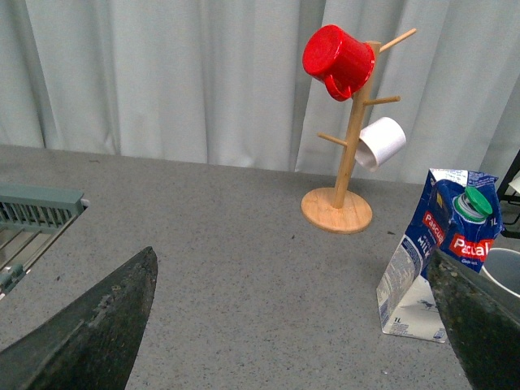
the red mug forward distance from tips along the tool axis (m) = 0.353
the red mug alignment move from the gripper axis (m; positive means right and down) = 0.087, -0.017
